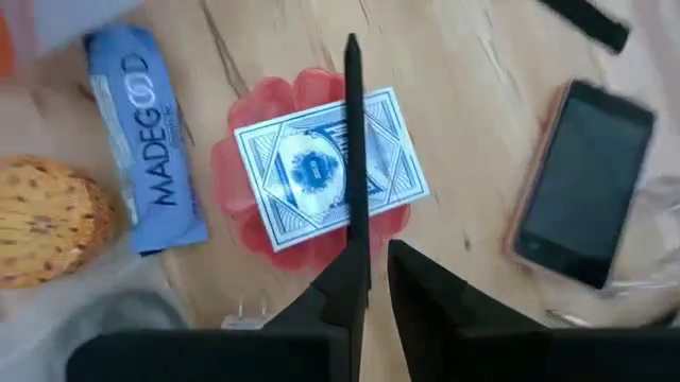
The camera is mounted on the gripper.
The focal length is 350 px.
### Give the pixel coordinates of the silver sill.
no silver sill visible

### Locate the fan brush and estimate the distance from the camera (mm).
no fan brush in view

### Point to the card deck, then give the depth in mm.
(320, 171), 181 millimeters

